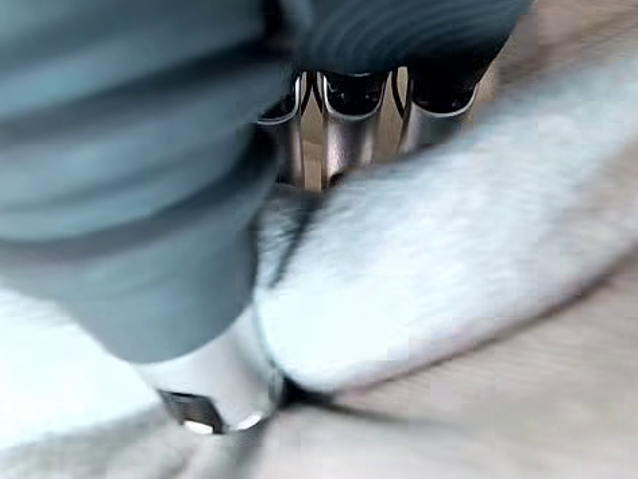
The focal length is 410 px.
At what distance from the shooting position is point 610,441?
0.074 metres

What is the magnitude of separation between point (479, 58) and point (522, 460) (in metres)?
0.075

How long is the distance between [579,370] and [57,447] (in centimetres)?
10.7

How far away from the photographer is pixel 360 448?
0.082m

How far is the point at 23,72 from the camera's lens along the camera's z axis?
0.037 m

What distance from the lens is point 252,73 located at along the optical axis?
0.047 meters

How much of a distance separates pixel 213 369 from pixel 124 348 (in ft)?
0.055

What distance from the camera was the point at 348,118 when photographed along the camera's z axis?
9.9 cm

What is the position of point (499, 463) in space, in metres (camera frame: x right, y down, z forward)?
(0.034, 0.042, 0.078)

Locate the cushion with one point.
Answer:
(498, 250)

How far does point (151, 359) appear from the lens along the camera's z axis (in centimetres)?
7.1

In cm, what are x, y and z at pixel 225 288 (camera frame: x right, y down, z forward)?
(-1.6, 0.8, 6.8)

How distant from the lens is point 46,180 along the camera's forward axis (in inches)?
1.72

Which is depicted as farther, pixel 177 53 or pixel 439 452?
pixel 439 452

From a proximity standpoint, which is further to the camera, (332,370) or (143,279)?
(332,370)

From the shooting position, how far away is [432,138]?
0.091 meters

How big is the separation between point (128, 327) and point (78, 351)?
0.086ft
